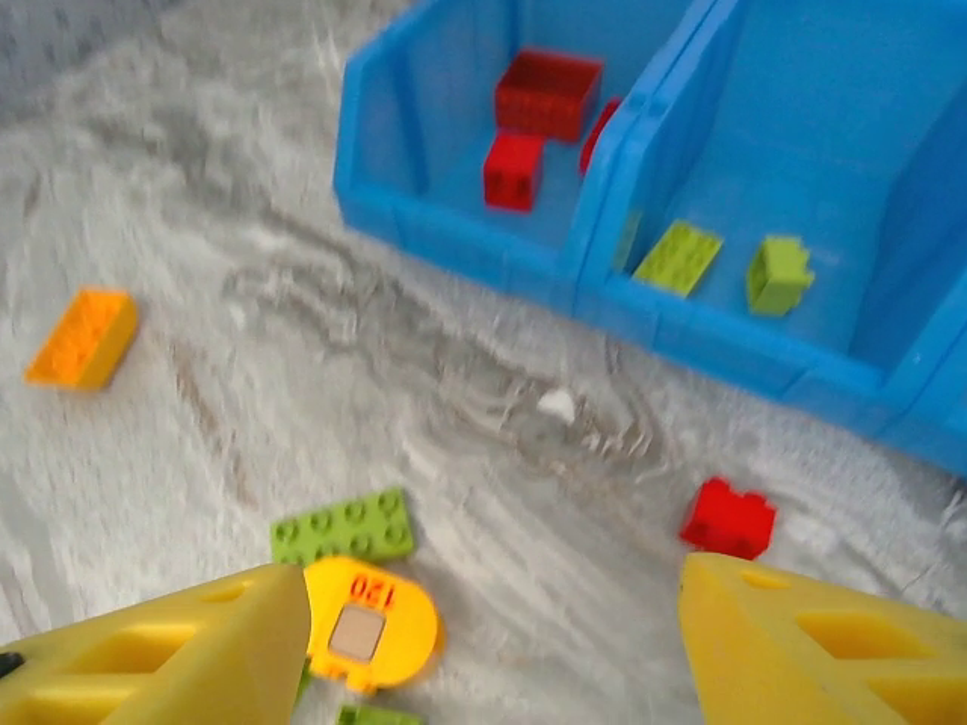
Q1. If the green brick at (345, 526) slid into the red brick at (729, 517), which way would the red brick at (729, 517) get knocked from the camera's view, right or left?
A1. right

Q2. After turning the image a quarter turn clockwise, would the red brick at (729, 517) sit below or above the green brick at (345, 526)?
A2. below

